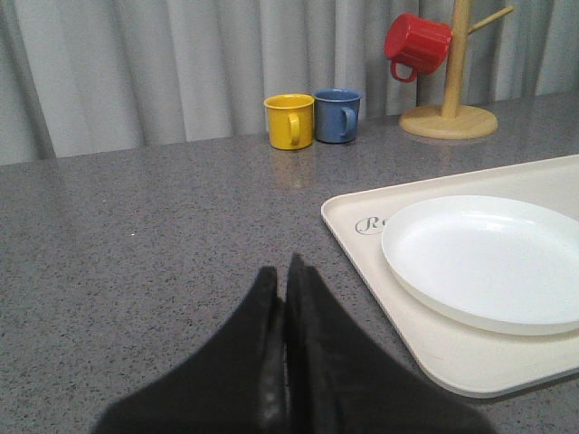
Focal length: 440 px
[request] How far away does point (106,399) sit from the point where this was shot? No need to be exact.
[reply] 11in
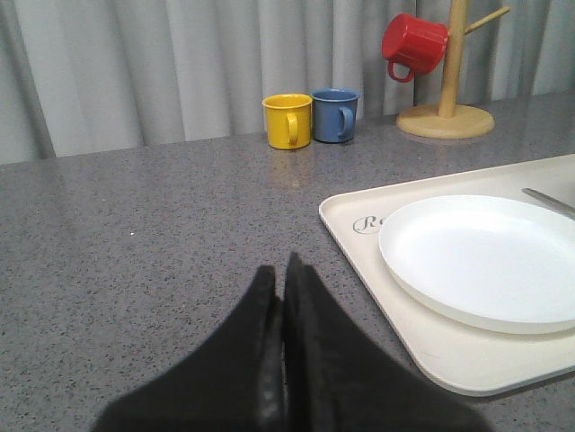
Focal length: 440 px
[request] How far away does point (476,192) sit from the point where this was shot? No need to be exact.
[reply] 20in
